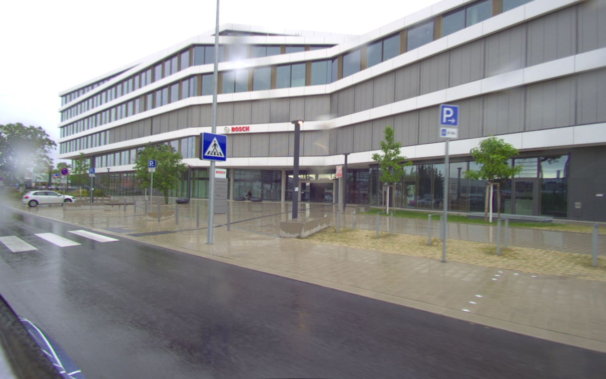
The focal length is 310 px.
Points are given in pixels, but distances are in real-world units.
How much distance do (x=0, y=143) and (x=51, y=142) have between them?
844 cm

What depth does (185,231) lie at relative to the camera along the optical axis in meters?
12.1

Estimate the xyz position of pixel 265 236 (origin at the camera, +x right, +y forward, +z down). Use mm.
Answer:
(-1079, 10368, 1543)

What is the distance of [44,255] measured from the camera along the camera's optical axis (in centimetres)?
759

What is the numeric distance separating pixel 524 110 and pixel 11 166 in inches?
3036

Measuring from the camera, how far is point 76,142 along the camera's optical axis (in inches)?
3081

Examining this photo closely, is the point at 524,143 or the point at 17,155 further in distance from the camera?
the point at 17,155

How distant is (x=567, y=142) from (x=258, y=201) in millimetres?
31133

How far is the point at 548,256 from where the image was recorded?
6969mm

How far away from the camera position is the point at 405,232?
1139 centimetres

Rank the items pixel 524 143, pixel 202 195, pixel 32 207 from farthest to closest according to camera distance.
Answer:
pixel 202 195
pixel 32 207
pixel 524 143

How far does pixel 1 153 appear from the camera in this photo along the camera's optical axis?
192 feet

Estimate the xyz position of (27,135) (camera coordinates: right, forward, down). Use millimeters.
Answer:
(-51845, 60329, -9835)

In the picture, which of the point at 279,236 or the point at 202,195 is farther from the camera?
the point at 202,195

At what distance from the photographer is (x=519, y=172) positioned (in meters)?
15.5

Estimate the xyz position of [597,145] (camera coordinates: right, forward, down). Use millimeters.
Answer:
(17853, 18791, -2465)

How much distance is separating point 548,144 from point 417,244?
17085mm

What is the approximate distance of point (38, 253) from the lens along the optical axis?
25.9 feet

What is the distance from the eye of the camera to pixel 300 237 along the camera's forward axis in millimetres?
9850

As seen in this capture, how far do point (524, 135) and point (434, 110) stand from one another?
18726mm

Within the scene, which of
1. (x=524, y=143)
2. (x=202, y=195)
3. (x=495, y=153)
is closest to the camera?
(x=495, y=153)

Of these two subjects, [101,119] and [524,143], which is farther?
[101,119]

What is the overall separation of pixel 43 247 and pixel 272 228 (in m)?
7.31
